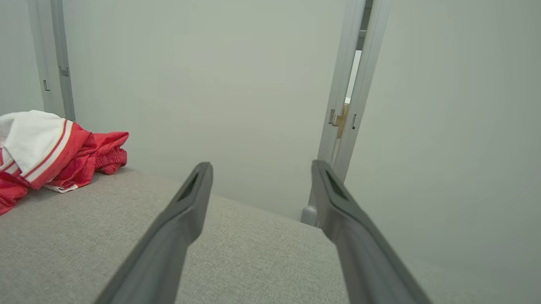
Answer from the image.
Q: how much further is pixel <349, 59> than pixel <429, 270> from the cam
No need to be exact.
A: Approx. 9 inches
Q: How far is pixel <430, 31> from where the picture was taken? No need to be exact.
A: Approx. 19 inches
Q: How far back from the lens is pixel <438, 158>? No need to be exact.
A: Approx. 21 inches
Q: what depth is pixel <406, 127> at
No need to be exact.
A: Approx. 21 inches
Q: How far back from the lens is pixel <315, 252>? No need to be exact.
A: Approx. 12 inches
